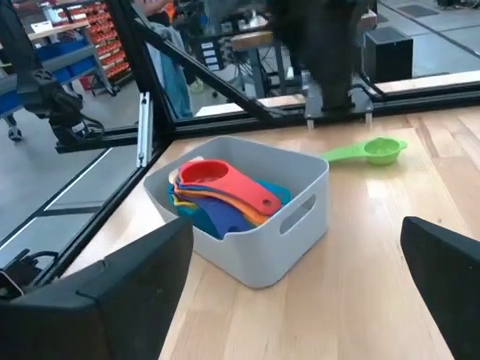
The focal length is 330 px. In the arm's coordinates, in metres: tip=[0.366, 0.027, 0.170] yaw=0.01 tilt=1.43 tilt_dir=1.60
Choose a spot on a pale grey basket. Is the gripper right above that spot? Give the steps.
Pale grey basket: at (254, 240)
Spot straight below the gripper: below the picture
Error right in the picture ≈ -0.045 m
Error up in the picture ≈ 0.133 m
Picture right, in the arm's axes = (cos(yaw), sin(yaw)) = (cos(0.01), sin(0.01)) = (1.000, 0.010)
Picture up, in the arm's axes = (-sin(yaw), cos(yaw)) = (-0.010, 1.000)
Move = error right × picture right + error up × picture up = -0.045 × (1.000, 0.010) + 0.133 × (-0.010, 1.000) = (-0.046, 0.133) m
Goal = tip + move = (0.366, 0.027) + (-0.046, 0.133) = (0.320, 0.160) m
Length of the move = √((-0.046)² + 0.133²) = 0.141 m
Lined up (within 0.02 m)? 0.141 ≥ 0.02, so no
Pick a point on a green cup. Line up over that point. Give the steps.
Green cup: at (373, 153)
Spot straight below the gripper: below the picture
Error right in the picture ≈ 0.112 m
Error up in the picture ≈ 0.341 m
Picture right, in the arm's axes = (cos(yaw), sin(yaw)) = (cos(0.01), sin(0.01)) = (1.000, 0.010)
Picture up, in the arm's axes = (-sin(yaw), cos(yaw)) = (-0.010, 1.000)
Move = error right × picture right + error up × picture up = 0.112 × (1.000, 0.010) + 0.341 × (-0.010, 1.000) = (0.109, 0.342) m
Goal = tip + move = (0.366, 0.027) + (0.109, 0.342) = (0.475, 0.369) m
Length of the move = √(0.109² + 0.342²) = 0.359 m
Already lined up (within 0.02 m)? 0.359 ≥ 0.02, so no
